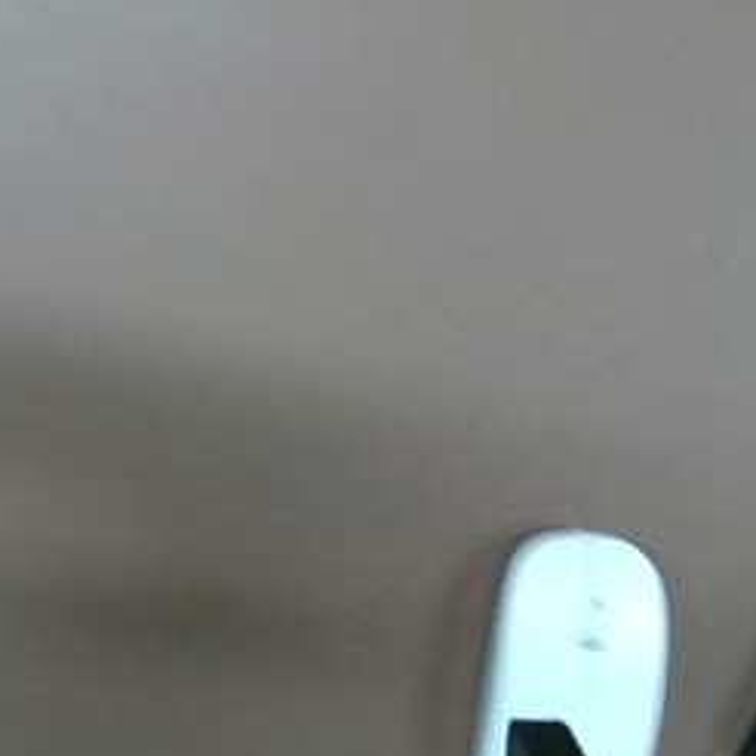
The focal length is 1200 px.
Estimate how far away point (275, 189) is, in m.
0.381
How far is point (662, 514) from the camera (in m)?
0.415
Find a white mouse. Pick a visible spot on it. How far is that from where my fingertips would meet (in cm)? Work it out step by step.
Where the fingertips would meet: pixel (156, 746), depth: about 16.4 cm
White mouse: pixel (579, 643), depth: about 39.5 cm
Ahead = object depth - fingertip depth = 39.5 - 16.4 = 23.1 cm
Right of the fingertips: about 12.6 cm
Down from the fingertips: about 5.3 cm
Total distance = sqrt(ahead^2 + right^2 + down^2) = sqrt(23.1^2 + 12.6^2 + 5.3^2) = 26.8 cm
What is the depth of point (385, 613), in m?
0.406
